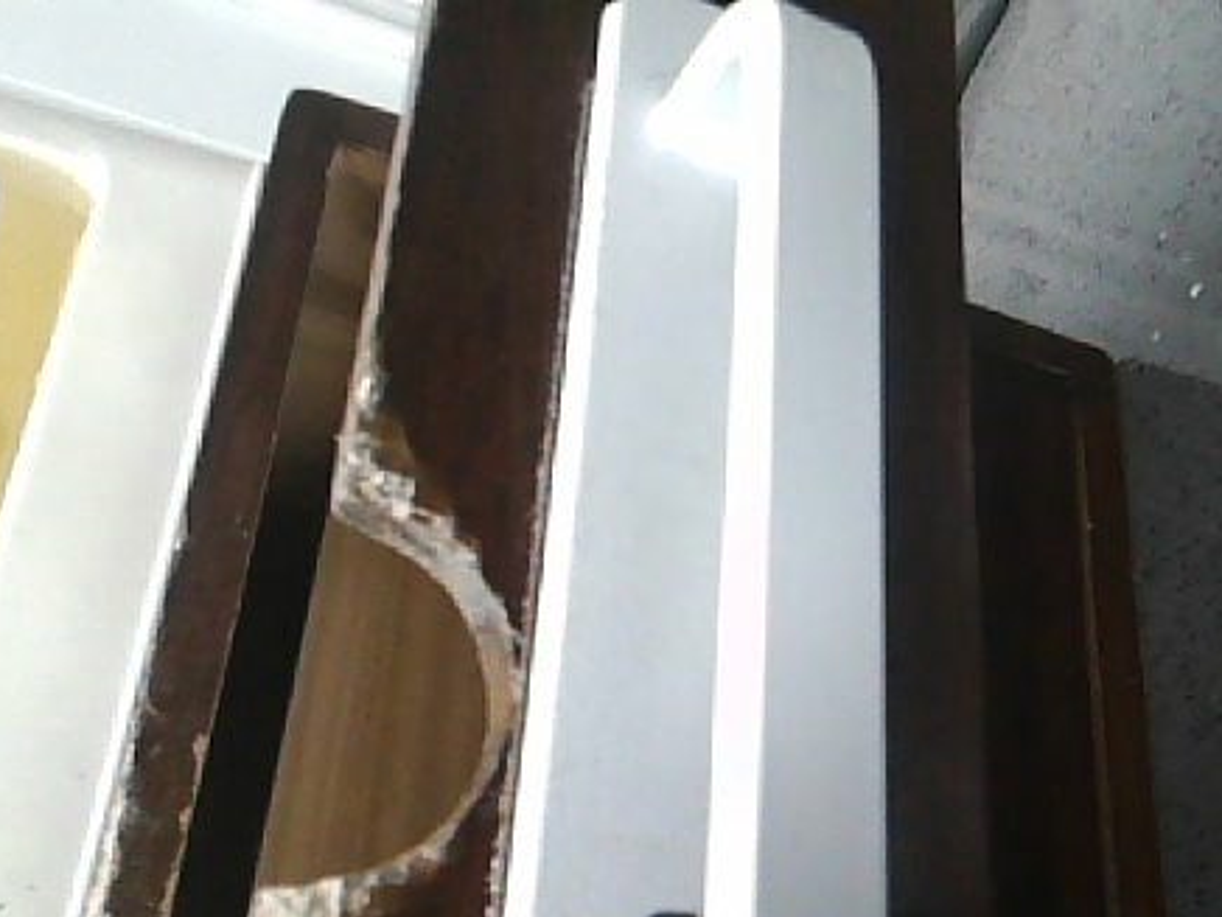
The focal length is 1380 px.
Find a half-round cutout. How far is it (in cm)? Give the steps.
Location: (419, 702)
Endpoints: (357, 871), (418, 569)
Span in pixels = sqrt((418 - 357)^2 + (871 - 569)^2) = 308 px
Physical span: about 3.0 cm
Depth = focal length * physical span / span in pixels = 1380 * 3.0 / 308 = 13.4 cm
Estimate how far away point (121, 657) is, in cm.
23.8
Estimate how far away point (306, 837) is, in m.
0.123
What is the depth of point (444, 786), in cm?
12.8
